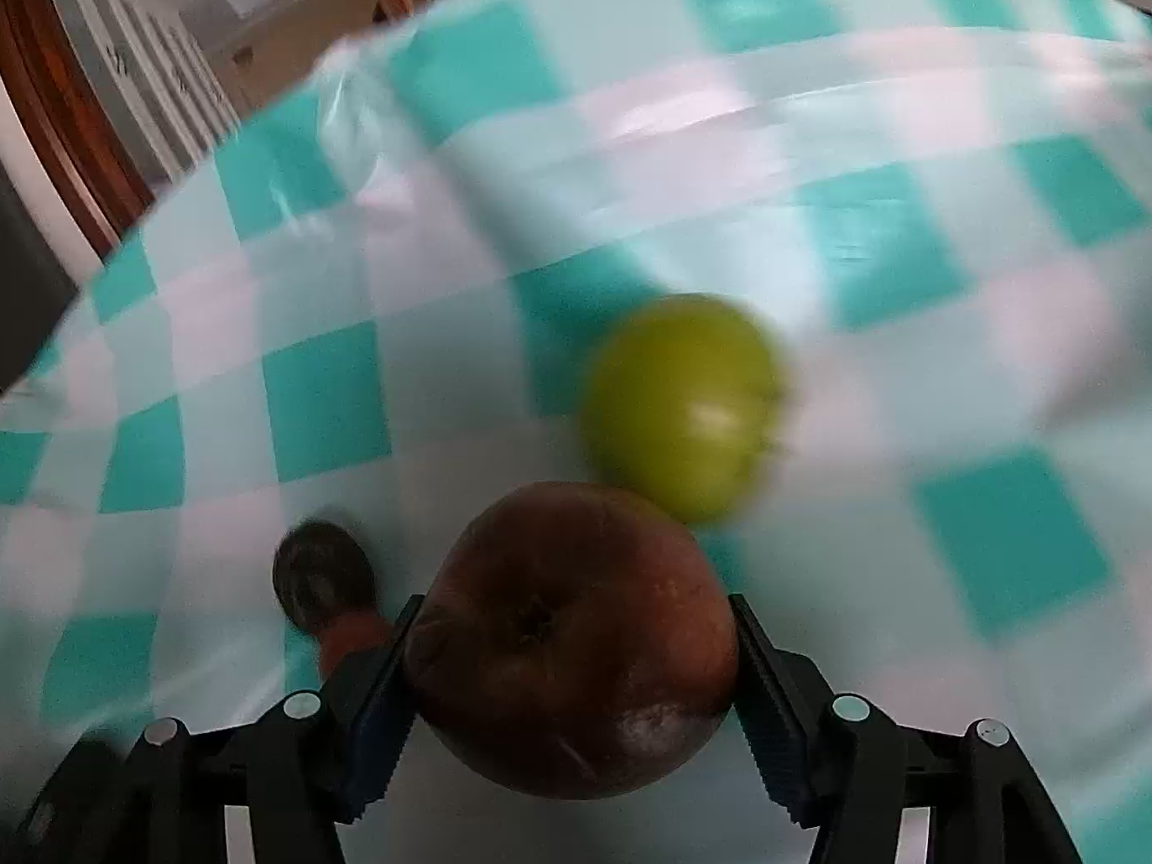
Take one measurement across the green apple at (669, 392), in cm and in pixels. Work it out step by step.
True size ≈ 5.2 cm
Endpoints: (595, 350), (772, 450)
Size in pixels = √((772 − 595)² + (450 − 350)²) = 203 px
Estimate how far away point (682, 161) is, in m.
0.14
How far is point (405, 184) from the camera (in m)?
0.16
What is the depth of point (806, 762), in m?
0.06
